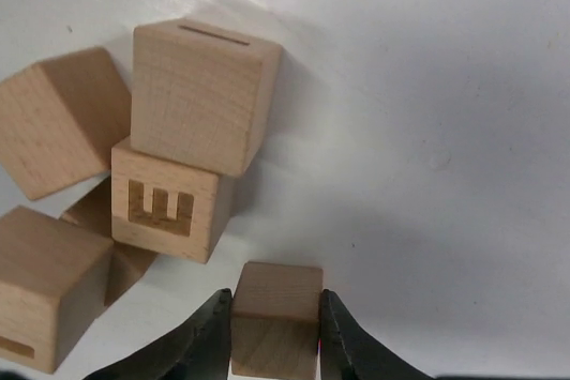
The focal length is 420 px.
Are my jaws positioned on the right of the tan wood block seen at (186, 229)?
Yes
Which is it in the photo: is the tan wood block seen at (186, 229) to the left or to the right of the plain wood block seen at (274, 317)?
left
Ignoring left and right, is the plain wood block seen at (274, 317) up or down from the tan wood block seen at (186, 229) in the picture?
down
